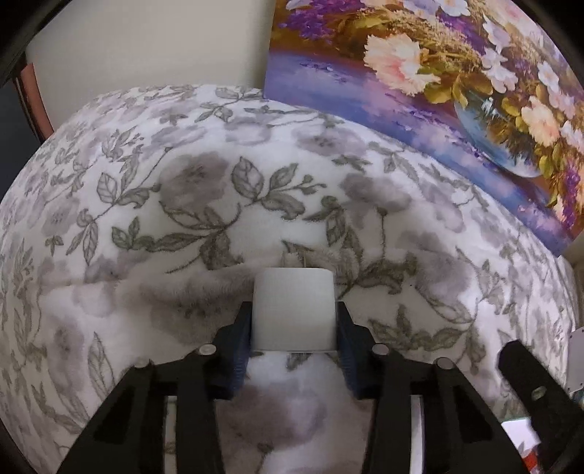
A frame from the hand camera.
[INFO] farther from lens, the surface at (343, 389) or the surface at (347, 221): The surface at (347, 221)
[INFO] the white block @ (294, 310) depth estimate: 10.5 cm
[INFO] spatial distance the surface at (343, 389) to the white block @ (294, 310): 5.8 cm
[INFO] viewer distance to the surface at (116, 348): 10.2 cm
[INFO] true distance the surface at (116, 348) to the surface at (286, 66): 32.0 cm
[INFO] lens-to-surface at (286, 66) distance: 20.3 cm
